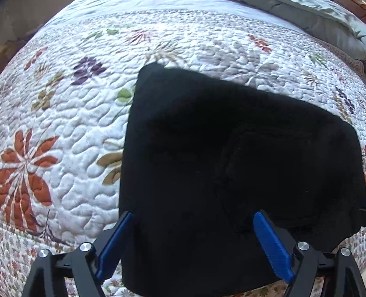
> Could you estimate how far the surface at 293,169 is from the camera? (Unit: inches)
Approximately 5.1 in.
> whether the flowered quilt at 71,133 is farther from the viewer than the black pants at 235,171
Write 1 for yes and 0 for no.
1
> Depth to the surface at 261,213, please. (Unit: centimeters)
Roughly 9.8 cm.
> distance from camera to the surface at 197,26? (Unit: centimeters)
Around 33.8 cm.
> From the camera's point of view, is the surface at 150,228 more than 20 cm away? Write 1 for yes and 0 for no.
0
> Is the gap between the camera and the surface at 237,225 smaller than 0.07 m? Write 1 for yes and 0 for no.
0
